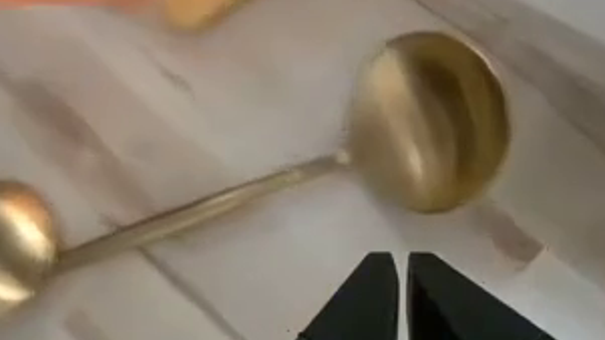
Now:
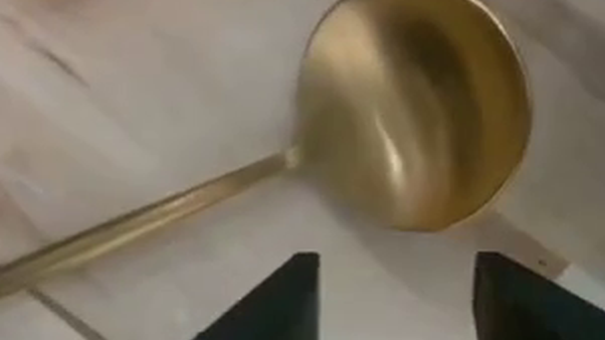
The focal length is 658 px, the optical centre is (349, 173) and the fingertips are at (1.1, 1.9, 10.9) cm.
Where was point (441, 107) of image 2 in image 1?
[450, 125]
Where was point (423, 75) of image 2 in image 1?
[439, 102]
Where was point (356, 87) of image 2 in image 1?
[392, 109]
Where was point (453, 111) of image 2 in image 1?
[458, 128]
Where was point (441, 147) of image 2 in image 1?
[449, 153]
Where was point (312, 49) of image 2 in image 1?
[363, 80]
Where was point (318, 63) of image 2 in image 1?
[366, 91]
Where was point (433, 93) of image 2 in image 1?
[445, 115]
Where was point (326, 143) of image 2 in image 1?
[369, 148]
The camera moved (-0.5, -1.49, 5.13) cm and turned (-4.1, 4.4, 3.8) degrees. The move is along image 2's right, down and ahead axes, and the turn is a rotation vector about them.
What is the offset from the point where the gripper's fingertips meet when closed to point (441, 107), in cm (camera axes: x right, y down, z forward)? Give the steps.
Same point in image 1: (450, 125)
Lens distortion: small
Without the rotation = (450, 125) rotated by (4.1, -4.4, -3.8) degrees = (394, 73)
Shift in x = 394 − 441 = -47 px
Pixels from centre = 394 − 349 = 45 px
Depth = (focal length × move right − pixels from centre × move ahead) ÷ shift = (658 × (-0.5) − 45 × 5.13) ÷ (-47) = (-329 − 230.85) ÷ (-47) = -559.85 ÷ (-47) = 11.9 cm
Right of the camera = (x − centre x) × depth ÷ focal length = (441 − 349) × 11.9 ÷ 658 = 1.7 cm
Down from the camera = (y − centre y) × depth ÷ focal length = (107 − 173) × 11.9 ÷ 658 = -1.2 cm
From the fingertips = (right, down, depth) − fingertips = (1.7, -1.2, 11.9) − (1.1, 1.9, 10.9) = (0.6, -3.1, 1.0) cm
Would closing now pinch that exact spot? no
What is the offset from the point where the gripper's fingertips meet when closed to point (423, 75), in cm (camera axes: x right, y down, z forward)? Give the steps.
Same point in image 1: (439, 102)
Lens distortion: small
Without the rotation = (439, 102) rotated by (4.1, -4.4, -3.8) degrees = (382, 50)
Shift in x = 382 − 423 = -41 px
Pixels from centre = 382 − 349 = 33 px
Depth = (focal length × move right − pixels from centre × move ahead) ÷ shift = (658 × (-0.5) − 33 × 5.13) ÷ (-41) = (-329 − 169.29) ÷ (-41) = -498.29 ÷ (-41) = 12.2 cm
Right of the camera = (x − centre x) × depth ÷ focal length = (423 − 349) × 12.2 ÷ 658 = 1.4 cm
Down from the camera = (y − centre y) × depth ÷ focal length = (75 − 173) × 12.2 ÷ 658 = -1.8 cm
From the fingertips = (right, down, depth) − fingertips = (1.4, -1.8, 12.2) − (1.1, 1.9, 10.9) = (0.3, -3.7, 1.3) cm
Would closing now pinch that exact spot? no
